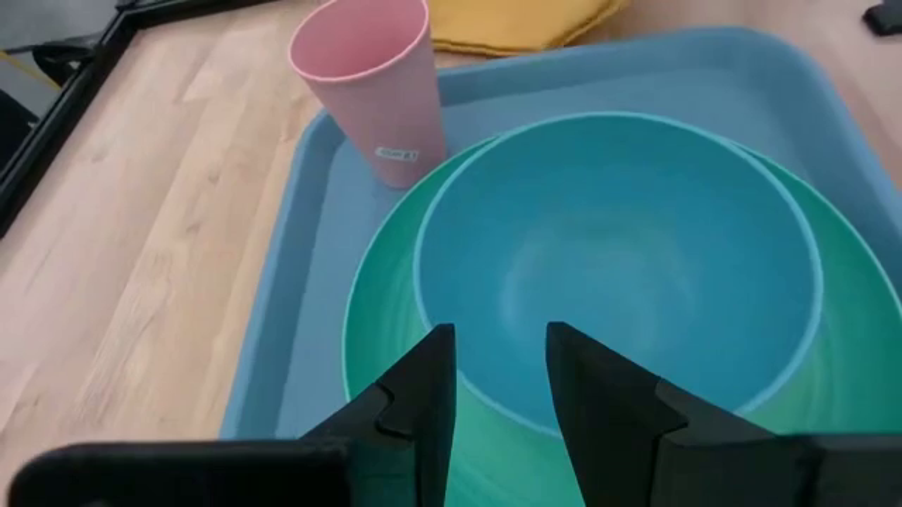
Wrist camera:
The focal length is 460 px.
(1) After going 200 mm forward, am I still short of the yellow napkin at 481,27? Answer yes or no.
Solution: yes
